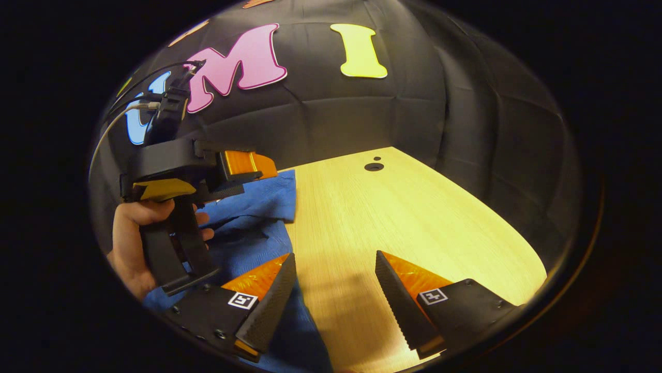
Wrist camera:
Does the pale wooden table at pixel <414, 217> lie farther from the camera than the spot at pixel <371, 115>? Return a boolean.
false

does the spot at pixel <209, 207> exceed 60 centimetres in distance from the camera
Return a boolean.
false

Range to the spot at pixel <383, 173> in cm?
40.0

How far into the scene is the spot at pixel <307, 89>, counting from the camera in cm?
39.5

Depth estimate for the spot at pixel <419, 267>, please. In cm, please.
10.2

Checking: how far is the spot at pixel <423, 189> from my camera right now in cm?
30.9

